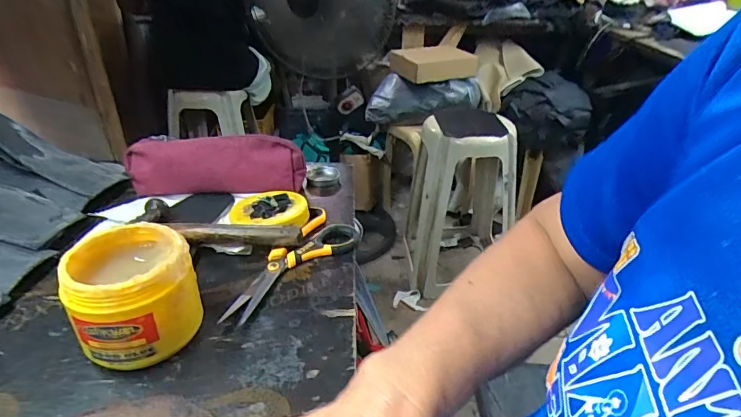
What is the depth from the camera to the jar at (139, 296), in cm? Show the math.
Edge pixels: (130, 224), (130, 371)
Actual size parallel to the image plane ≈ 12.4 cm
Size in the image = 371 − 224 = 147 px
Focal length ≈ 450 px
Distance from the camera = focal length × actual size / size in the image = 450 × 12.4 / 147 = 38.0 cm
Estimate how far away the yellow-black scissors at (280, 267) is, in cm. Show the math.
Edge pixels: (217, 323), (358, 225)
Actual size parallel to the image plane ≈ 18.6 cm
Size in the image = √((358 − 217)² + (323 − 225)²) = 172 px
Distance from the camera = focal length × actual size / size in the image = 450 × 18.6 / 172 = 48.7 cm
